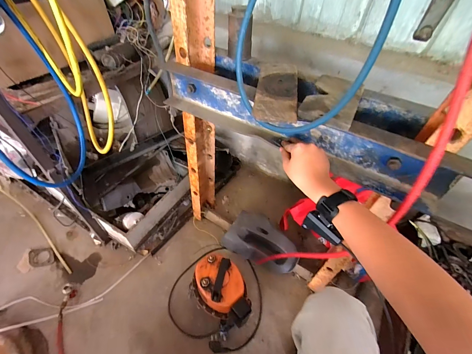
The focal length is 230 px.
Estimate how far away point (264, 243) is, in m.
0.925
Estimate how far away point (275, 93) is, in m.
0.489
